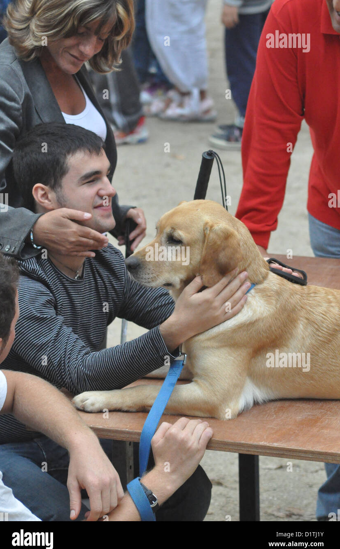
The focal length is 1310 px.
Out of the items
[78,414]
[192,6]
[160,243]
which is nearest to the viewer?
[78,414]

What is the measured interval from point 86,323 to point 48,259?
334mm

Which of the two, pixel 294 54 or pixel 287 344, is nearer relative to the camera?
pixel 287 344

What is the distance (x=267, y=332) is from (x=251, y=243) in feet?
1.12

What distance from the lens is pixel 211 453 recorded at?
25.7 feet

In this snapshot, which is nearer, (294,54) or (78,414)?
(78,414)

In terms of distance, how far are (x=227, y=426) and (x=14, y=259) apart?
35.3 inches

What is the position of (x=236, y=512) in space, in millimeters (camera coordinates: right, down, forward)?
(348, 1246, 6861)

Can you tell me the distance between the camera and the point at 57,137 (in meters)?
5.16

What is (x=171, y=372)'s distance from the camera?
4.56 meters

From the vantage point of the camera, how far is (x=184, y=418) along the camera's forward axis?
4.35 metres

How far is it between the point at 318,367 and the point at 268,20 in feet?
5.91

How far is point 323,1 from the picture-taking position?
18.1ft

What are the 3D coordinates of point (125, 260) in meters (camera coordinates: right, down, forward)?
(-0.18, -0.06, 5.24)

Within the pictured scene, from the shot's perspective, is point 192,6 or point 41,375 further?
point 192,6

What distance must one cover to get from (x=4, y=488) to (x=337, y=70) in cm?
277

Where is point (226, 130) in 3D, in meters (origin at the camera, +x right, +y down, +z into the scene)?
(0.71, -1.79, 16.30)

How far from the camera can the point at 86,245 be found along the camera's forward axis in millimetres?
4757

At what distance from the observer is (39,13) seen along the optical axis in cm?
548

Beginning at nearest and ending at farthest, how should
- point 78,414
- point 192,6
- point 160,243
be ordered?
point 78,414 → point 160,243 → point 192,6

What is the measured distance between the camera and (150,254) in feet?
16.7

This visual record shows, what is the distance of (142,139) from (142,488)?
12.9 m

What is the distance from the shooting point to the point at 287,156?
6219mm
